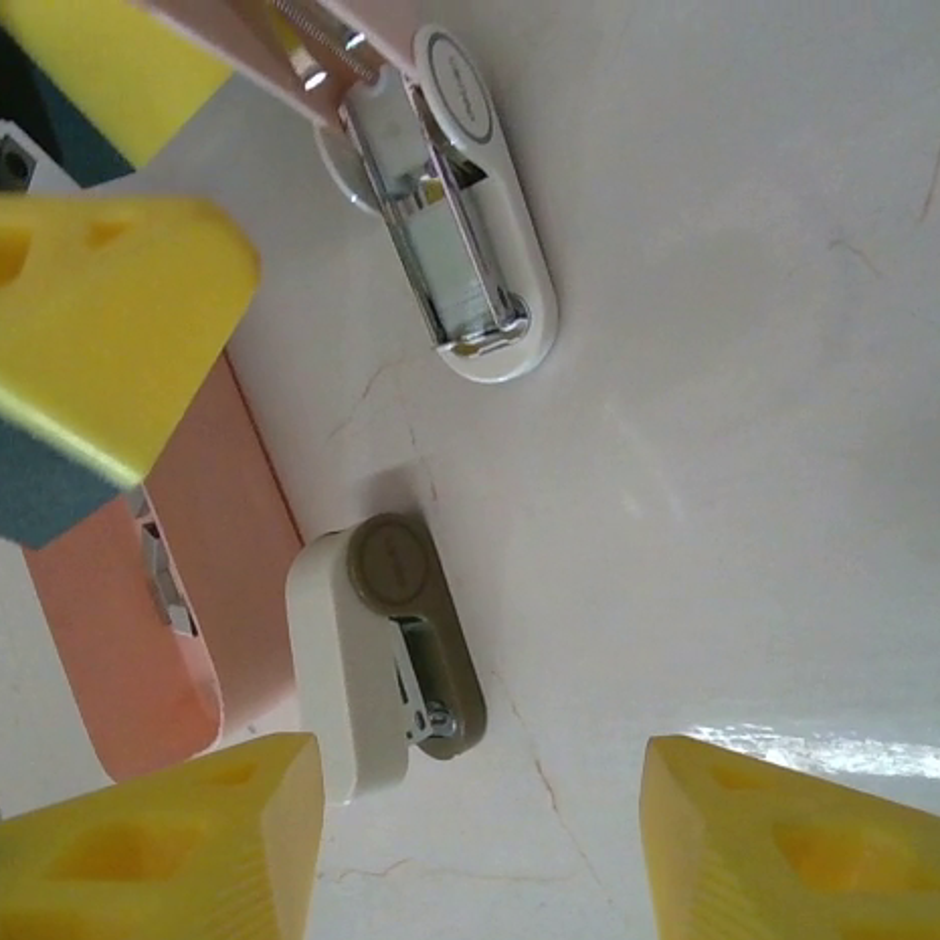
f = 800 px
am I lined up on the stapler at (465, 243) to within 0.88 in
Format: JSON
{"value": false}
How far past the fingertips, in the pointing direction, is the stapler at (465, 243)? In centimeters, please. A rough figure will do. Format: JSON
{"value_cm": 9}
